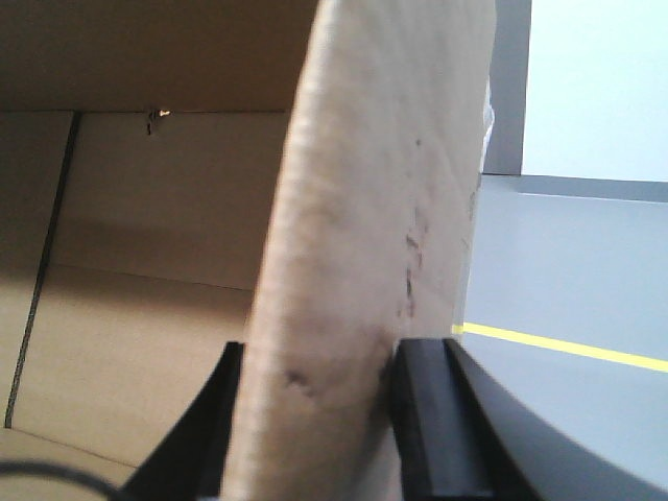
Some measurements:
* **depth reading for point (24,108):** 0.456 m
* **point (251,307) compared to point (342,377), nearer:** point (342,377)
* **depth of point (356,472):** 0.100 m
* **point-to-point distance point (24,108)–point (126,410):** 0.275 m
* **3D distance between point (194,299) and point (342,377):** 0.314 m
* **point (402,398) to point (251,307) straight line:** 0.283 m
